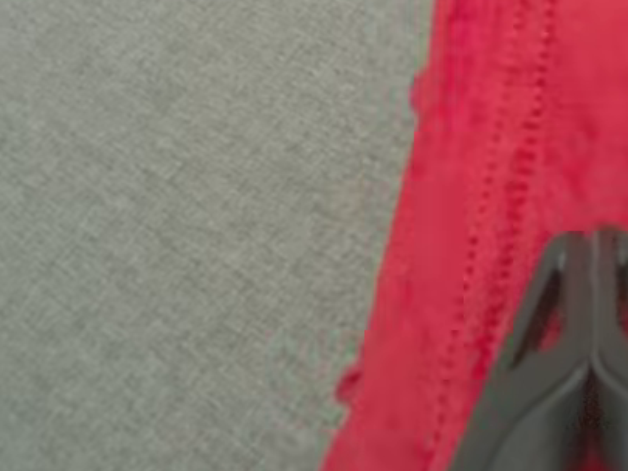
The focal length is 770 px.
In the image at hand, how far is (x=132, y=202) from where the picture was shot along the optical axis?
0.192 metres

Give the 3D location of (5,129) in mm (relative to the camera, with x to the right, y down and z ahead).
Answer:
(-74, -27, 223)

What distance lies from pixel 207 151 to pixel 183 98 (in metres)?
0.019

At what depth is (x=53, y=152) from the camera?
0.210m

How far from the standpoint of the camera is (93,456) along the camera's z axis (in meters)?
0.168

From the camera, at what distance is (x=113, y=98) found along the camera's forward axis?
21.0 centimetres

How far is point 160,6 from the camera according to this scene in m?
0.219

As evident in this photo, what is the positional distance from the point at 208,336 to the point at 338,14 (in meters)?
0.082

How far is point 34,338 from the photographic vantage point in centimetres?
18.7

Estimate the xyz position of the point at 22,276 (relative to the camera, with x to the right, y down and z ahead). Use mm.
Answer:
(-61, 9, 196)

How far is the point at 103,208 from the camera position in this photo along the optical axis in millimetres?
195

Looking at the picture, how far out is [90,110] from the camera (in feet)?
0.694

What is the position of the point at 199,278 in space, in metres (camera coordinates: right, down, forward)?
(-0.022, 0.009, 0.174)

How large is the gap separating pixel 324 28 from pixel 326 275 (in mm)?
65

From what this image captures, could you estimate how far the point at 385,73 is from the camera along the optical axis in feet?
0.580
